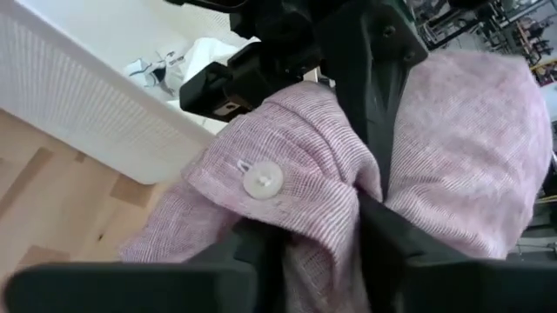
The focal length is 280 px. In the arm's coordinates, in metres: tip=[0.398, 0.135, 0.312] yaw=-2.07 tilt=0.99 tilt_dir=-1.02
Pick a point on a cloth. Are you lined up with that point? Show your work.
Cloth: at (438, 183)
Spot straight below the gripper: (308, 205)
Error right in the image: about 0.037 m
Error up in the image: about 0.008 m
Image right, in the arm's axes = (cos(yaw), sin(yaw)) = (cos(-2.07), sin(-2.07)) = (-0.479, -0.878)
Image up, in the arm's axes = (-sin(yaw), cos(yaw)) = (0.878, -0.479)
Move = error right * image right + error up * image up = 0.037 * (-0.479, -0.878) + 0.008 * (0.878, -0.479) = (-0.011, -0.036) m
New position = tip + move = (0.398, 0.135) + (-0.011, -0.036) = (0.387, 0.099) m
Distance to move = sqrt((-0.011)^2 + (-0.036)^2) = 0.038 m
Lined up (within 0.02 m)? 0.038 >= 0.02, so no
